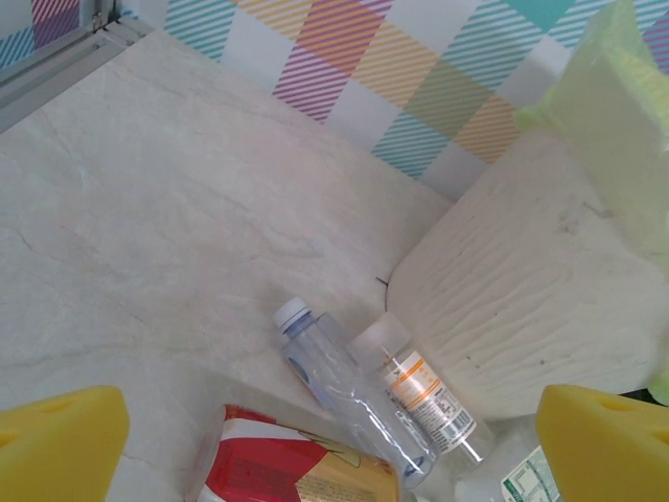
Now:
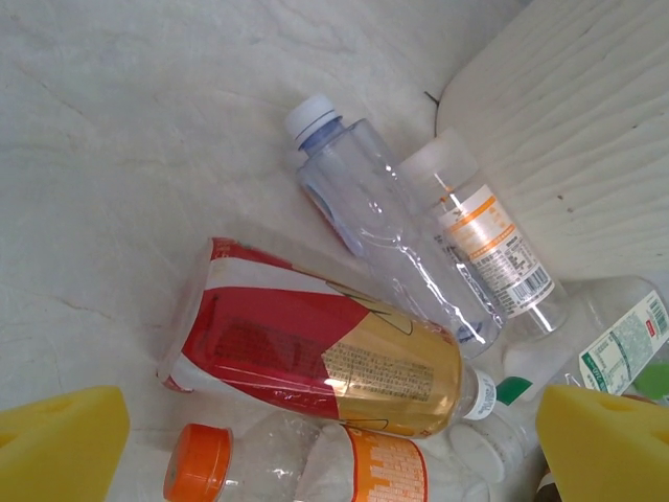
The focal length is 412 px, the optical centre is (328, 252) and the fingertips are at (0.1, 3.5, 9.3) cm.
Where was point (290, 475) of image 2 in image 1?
out of view
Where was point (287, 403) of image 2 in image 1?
out of view
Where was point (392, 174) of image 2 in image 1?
[346, 349]
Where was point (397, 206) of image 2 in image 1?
[352, 371]
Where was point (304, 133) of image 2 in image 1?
[286, 324]
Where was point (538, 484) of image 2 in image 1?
out of view
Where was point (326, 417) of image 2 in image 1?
out of view
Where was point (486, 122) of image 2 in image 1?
[415, 304]
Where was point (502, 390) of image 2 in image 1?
out of view
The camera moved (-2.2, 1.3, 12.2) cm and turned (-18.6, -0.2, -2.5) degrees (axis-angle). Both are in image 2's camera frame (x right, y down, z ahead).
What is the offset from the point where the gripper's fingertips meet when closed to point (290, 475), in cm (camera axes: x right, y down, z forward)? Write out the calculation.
Same point in image 1: out of view, so can't triangulate
Depth by eye ~ 20.2 cm
Right of the camera ~ -1.9 cm
Down from the camera ~ 11.1 cm
Offset = (right, down, depth) - fingertips = (-1.9, 11.1, 20.2) - (0.1, 3.5, 9.3) = (-2.0, 7.6, 10.9) cm
Between the fingers? no
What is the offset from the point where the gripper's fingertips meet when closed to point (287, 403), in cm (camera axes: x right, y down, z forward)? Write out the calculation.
Same point in image 1: out of view, so can't triangulate
Depth by eye ~ 17.0 cm
Right of the camera = (x - centre x) * depth / focal length = (287 - 328) * 17.0 / 412 = -1.7 cm
Down from the camera = (y - centre y) * depth / focal length = (403 - 252) * 17.0 / 412 = 6.2 cm
Offset = (right, down, depth) - fingertips = (-1.7, 6.2, 17.0) - (0.1, 3.5, 9.3) = (-1.8, 2.7, 7.7) cm
Between the fingers? no
